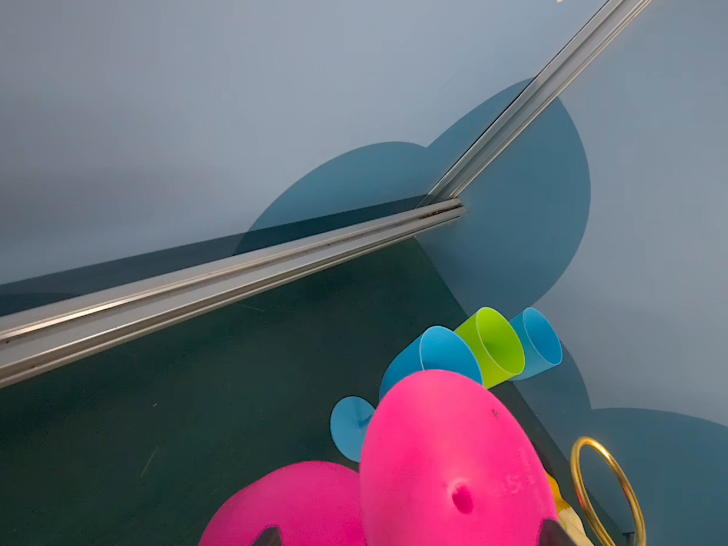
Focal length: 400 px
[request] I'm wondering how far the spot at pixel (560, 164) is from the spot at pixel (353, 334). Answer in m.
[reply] About 0.427 meters
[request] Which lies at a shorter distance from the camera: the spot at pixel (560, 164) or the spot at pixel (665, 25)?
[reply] The spot at pixel (665, 25)
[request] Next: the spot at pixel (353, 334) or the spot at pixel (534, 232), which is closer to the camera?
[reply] The spot at pixel (353, 334)
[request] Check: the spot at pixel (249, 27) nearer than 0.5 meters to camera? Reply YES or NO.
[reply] YES
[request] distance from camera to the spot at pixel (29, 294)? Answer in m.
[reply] About 0.320 meters
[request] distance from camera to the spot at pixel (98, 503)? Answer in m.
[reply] About 0.303 meters
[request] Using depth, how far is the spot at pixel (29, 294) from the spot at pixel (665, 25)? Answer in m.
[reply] About 0.746 meters
